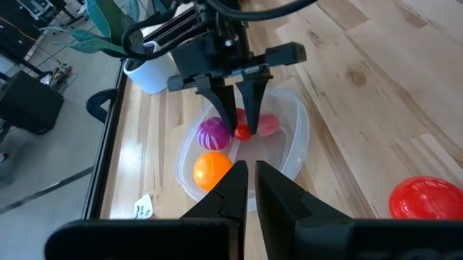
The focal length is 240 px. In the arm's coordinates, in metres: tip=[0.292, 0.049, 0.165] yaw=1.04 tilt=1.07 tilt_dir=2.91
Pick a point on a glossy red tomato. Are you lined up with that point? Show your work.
Glossy red tomato: pixel (427, 198)
Spot straight below the gripper: (324, 243)
Offset right in the picture ≈ 0.091 m
Offset up in the picture ≈ 0.020 m
Picture right, in the arm's axes = (cos(yaw), sin(yaw)) = (cos(1.04), sin(1.04)) = (0.506, 0.862)
Picture up, in the arm's axes = (-sin(yaw), cos(yaw)) = (-0.862, 0.506)
Move = offset right · picture right + offset up · picture up = 0.091 · (0.506, 0.862) + 0.020 · (-0.862, 0.506) = (0.029, 0.089) m
Goal = tip + move = (0.292, 0.049) + (0.029, 0.089) = (0.321, 0.138) m
Distance to move = √(0.029² + 0.089²) = 0.094 m
Lined up (within 0.02 m)? 0.094 ≥ 0.02, so no
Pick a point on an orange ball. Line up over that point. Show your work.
Orange ball: pixel (213, 165)
Spot straight below the gripper: (324, 243)
Offset right in the picture ≈ -0.109 m
Offset up in the picture ≈ 0.095 m
Picture right, in the arm's axes = (cos(yaw), sin(yaw)) = (cos(1.04), sin(1.04)) = (0.506, 0.862)
Picture up, in the arm's axes = (-sin(yaw), cos(yaw)) = (-0.862, 0.506)
Move = offset right · picture right + offset up · picture up = -0.109 · (0.506, 0.862) + 0.095 · (-0.862, 0.506) = (-0.137, -0.046) m
Goal = tip + move = (0.292, 0.049) + (-0.137, -0.046) = (0.155, 0.003) m
Distance to move = √((-0.137)² + (-0.046)²) = 0.145 m
Lined up to begin with (within 0.02 m)? 0.145 ≥ 0.02, so no
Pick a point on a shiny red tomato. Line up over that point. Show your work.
Shiny red tomato: pixel (243, 134)
Spot straight below the gripper: (324, 243)
Offset right in the picture ≈ -0.070 m
Offset up in the picture ≈ 0.137 m
Picture right, in the arm's axes = (cos(yaw), sin(yaw)) = (cos(1.04), sin(1.04)) = (0.506, 0.862)
Picture up, in the arm's axes = (-sin(yaw), cos(yaw)) = (-0.862, 0.506)
Move = offset right · picture right + offset up · picture up = -0.070 · (0.506, 0.862) + 0.137 · (-0.862, 0.506) = (-0.154, 0.009) m
Goal = tip + move = (0.292, 0.049) + (-0.154, 0.009) = (0.138, 0.058) m
Distance to move = √((-0.154)² + 0.009²) = 0.154 m
Lined up to begin with (within 0.02 m)? 0.154 ≥ 0.02, so no
